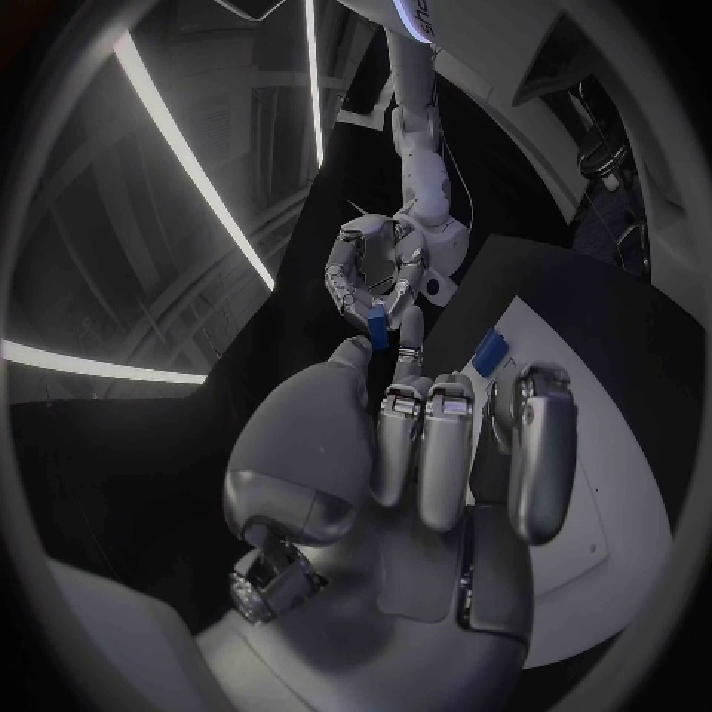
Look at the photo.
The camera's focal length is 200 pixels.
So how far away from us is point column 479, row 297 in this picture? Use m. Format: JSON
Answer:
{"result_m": 0.425}
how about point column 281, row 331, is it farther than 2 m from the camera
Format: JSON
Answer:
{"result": false}
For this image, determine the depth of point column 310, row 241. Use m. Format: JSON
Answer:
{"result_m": 1.211}
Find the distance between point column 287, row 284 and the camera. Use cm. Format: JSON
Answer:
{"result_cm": 132.0}
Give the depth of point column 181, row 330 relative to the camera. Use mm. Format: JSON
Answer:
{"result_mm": 1714}
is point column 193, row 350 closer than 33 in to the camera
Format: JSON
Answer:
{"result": false}
